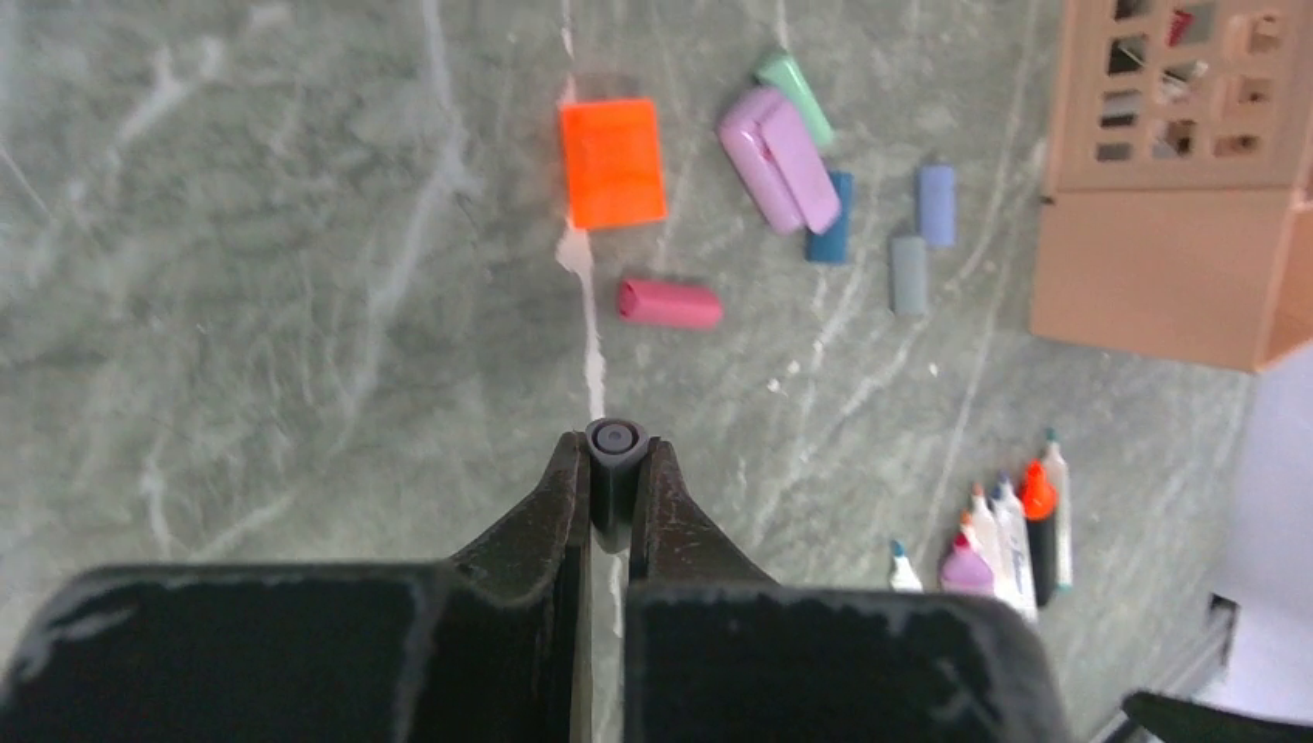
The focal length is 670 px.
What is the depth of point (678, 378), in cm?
21.3
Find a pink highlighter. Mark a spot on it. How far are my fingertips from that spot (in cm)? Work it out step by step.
Where the fingertips would meet: at (627, 454), depth ~ 14.9 cm
Pink highlighter: at (773, 154), depth ~ 19.3 cm
Forward = object depth - fingertip depth = 19.3 - 14.9 = 4.4 cm
Right of the fingertips ~ 4.0 cm
Down from the fingertips ~ -8.2 cm
Distance = sqrt(forward**2 + right**2 + down**2) = sqrt(4.4**2 + 4.0**2 + (-8.2)**2) = 10.1 cm
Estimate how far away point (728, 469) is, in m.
0.233
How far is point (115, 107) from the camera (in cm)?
12.5
